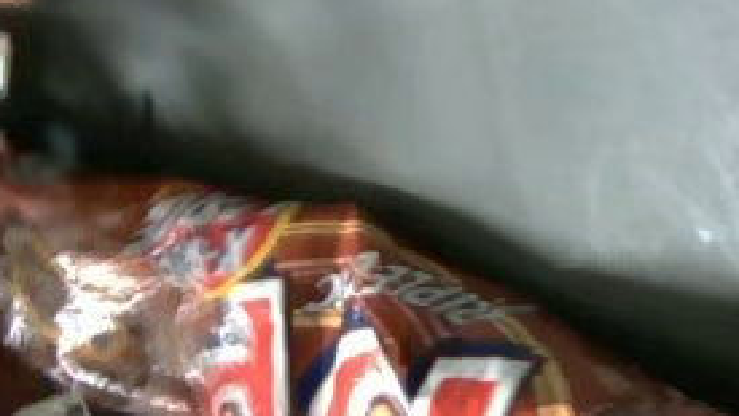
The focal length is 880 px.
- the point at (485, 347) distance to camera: 8 cm.
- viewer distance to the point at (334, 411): 9 cm.
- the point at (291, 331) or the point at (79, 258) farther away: The point at (79, 258).
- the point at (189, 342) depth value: 11 cm.
